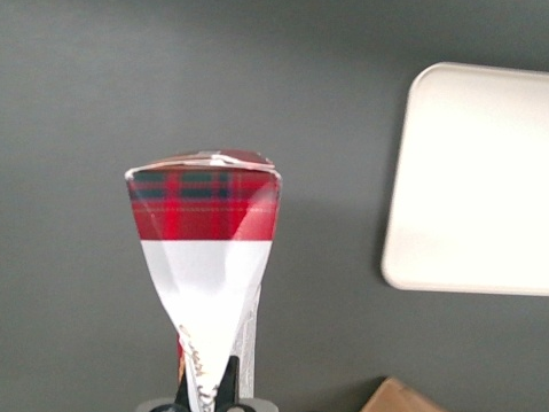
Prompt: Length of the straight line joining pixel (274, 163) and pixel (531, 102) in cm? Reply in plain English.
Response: ~30.8 centimetres

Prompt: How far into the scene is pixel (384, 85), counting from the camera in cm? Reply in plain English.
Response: Approximately 51.8 centimetres.

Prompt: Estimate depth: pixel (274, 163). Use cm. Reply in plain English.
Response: 51.5 centimetres.

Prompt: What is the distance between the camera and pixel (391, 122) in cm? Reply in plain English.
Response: Pixel (391, 122) sits about 52.7 centimetres away.

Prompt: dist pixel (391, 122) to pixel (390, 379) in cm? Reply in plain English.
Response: It comes to 33.2 centimetres.

